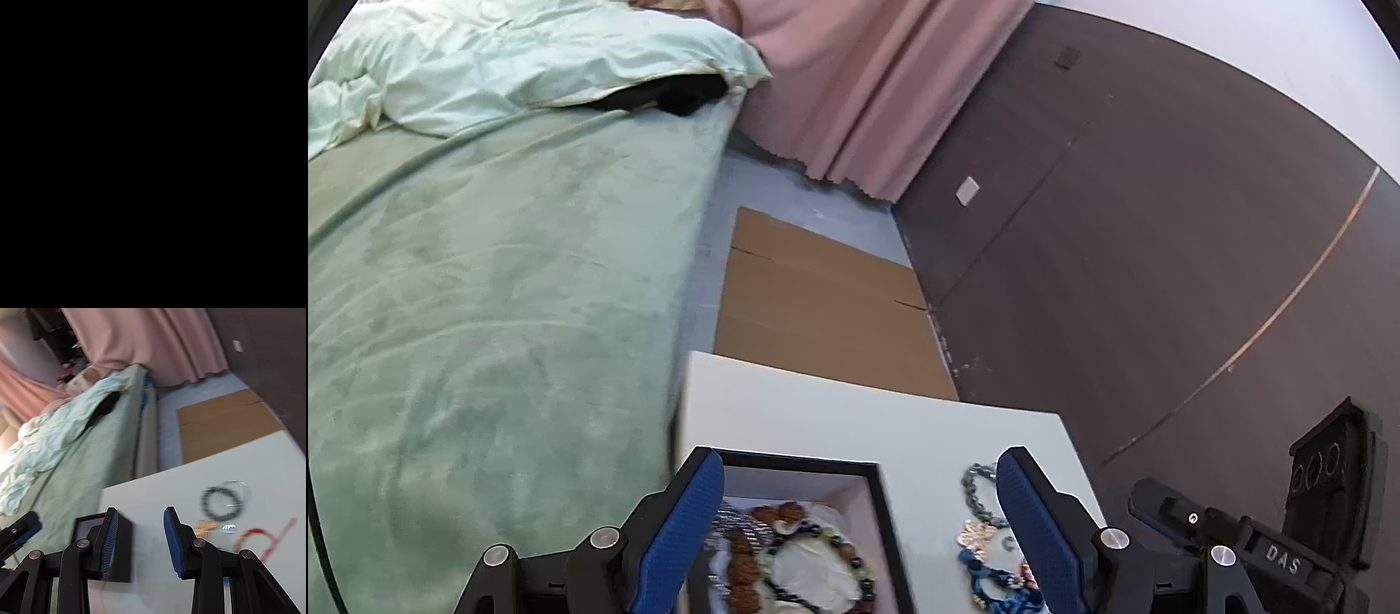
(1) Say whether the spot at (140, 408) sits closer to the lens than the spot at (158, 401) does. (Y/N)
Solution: Y
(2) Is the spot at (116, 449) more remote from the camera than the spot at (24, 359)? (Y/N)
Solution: N
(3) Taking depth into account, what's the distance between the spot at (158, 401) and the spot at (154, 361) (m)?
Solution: 0.42 m
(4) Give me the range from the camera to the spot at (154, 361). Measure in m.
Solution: 1.29 m
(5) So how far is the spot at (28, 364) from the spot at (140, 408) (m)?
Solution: 1.85 m
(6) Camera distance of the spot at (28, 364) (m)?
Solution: 1.39 m
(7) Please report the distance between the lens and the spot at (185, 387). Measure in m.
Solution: 1.54 m
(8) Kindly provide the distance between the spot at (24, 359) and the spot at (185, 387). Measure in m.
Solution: 2.06 m
